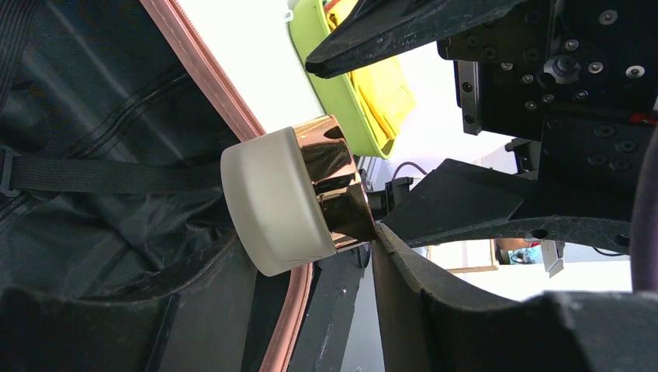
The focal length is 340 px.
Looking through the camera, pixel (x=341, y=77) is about 57.0 centimetres away.
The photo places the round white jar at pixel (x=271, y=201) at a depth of 11.2 centimetres.
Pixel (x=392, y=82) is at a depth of 71.9 centimetres.
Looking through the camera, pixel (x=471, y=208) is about 17.1 centimetres away.
